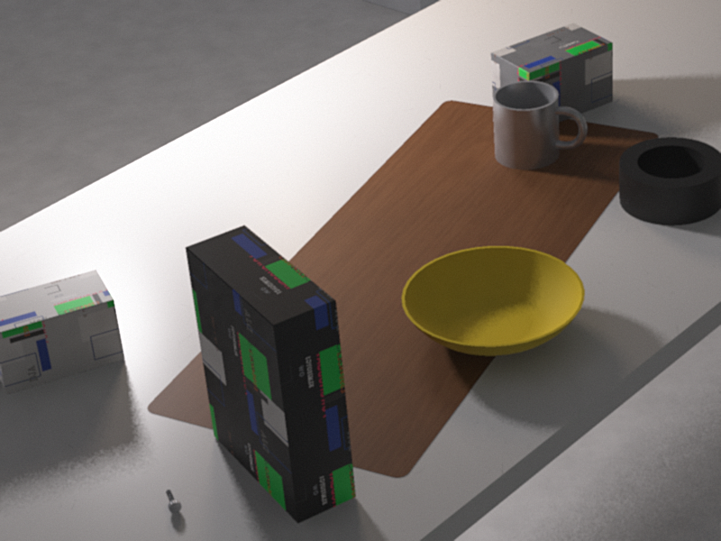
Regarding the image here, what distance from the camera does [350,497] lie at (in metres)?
1.576

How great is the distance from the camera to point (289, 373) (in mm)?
1474

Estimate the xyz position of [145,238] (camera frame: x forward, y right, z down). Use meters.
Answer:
(1.995, -0.243, -0.036)

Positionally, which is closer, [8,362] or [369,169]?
[8,362]

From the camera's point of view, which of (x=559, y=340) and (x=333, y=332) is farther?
(x=559, y=340)

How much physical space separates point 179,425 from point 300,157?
1.743 ft

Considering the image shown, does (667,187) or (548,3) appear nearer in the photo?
(667,187)

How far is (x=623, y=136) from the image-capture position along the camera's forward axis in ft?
6.921

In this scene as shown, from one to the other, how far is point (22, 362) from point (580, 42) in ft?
2.671

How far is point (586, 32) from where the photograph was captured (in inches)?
85.57

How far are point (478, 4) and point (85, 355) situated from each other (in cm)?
94.1

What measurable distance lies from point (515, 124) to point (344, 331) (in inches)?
14.84

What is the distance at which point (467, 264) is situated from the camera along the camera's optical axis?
184.3cm

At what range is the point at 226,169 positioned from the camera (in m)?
2.117

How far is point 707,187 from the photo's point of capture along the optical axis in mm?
1914

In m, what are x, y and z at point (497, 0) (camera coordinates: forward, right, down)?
(2.474, 0.192, -0.379)

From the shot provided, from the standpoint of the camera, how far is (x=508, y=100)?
2.087m
